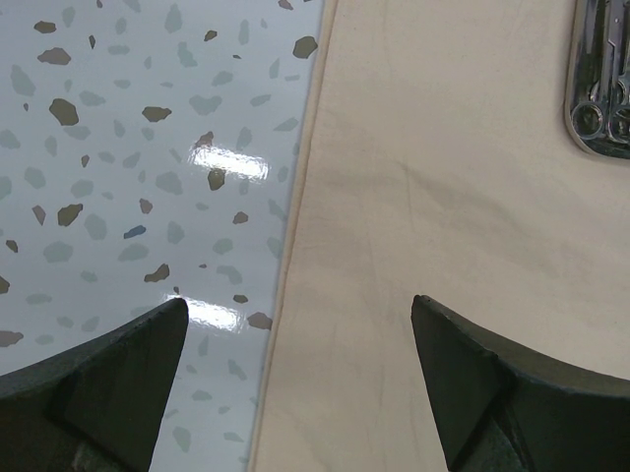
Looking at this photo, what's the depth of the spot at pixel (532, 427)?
68 millimetres
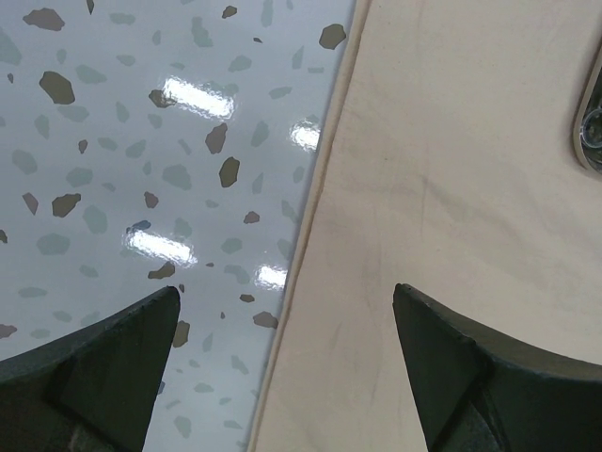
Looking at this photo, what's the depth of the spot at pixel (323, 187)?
255 millimetres
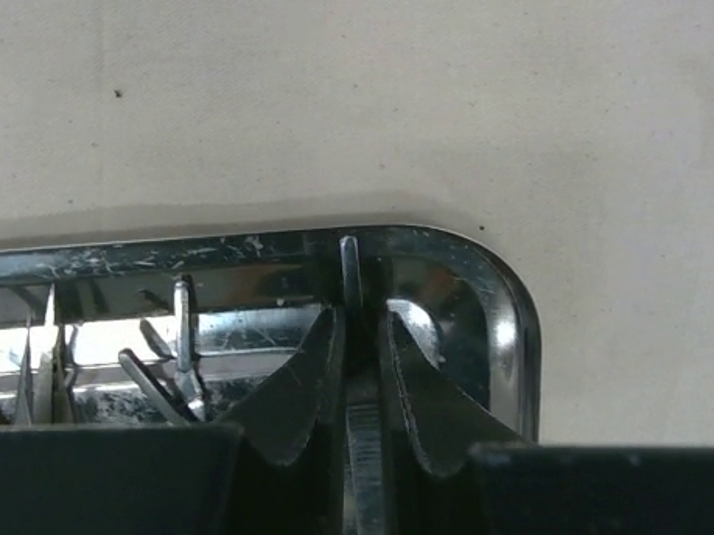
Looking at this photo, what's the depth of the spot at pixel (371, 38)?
130 millimetres
